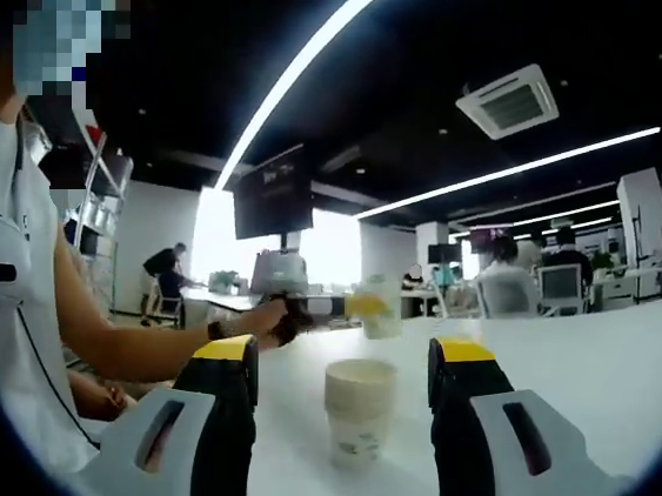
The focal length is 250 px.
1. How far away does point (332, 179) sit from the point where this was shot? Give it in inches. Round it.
Roughly 196 inches.
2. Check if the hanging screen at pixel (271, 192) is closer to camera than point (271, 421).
Nope.
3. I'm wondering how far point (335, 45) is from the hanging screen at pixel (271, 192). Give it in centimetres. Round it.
Roughly 190 centimetres.
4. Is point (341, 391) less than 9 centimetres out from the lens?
Nope.
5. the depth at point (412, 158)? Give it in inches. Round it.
Roughly 154 inches.
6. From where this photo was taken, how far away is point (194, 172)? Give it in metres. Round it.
Roughly 4.34 metres.
